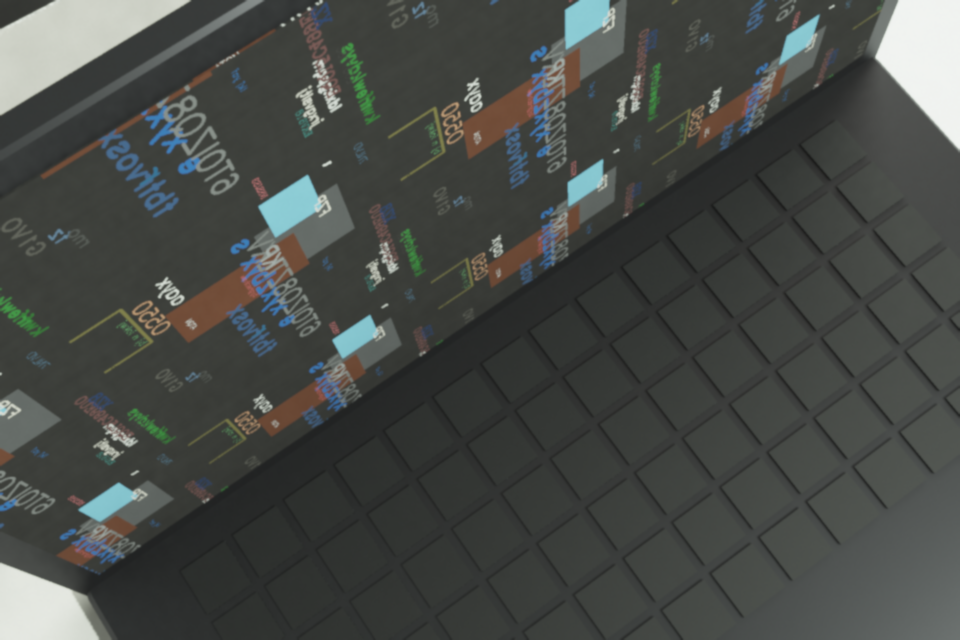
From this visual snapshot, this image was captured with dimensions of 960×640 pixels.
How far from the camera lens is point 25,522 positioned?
0.979ft

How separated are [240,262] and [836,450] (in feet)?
0.68

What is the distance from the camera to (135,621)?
14.12 inches

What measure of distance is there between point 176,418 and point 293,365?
35mm

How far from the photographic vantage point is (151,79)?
0.20 metres

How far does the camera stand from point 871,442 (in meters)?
0.37

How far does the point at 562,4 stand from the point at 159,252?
10.2cm

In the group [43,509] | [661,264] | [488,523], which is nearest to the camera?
[43,509]

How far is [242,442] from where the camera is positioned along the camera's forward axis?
0.34m

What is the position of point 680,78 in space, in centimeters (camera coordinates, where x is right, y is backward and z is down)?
(5.6, -32.6, -6.7)

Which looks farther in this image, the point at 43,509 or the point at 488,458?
the point at 488,458

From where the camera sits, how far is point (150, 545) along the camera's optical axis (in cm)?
36.3

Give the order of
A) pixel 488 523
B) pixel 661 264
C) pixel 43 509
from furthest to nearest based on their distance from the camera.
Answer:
1. pixel 661 264
2. pixel 488 523
3. pixel 43 509

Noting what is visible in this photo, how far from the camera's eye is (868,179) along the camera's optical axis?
1.297ft

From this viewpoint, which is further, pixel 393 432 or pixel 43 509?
pixel 393 432

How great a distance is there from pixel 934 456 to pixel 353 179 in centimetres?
21.4

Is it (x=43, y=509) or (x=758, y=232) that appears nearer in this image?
(x=43, y=509)

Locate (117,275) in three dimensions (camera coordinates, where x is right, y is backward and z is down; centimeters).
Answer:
(-7.3, -23.7, -0.9)

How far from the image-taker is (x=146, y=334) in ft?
0.86

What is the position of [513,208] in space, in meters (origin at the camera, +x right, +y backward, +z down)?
(0.009, -0.327, -0.031)

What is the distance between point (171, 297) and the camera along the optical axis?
0.840ft

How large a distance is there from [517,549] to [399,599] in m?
0.04

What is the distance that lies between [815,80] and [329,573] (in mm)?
226
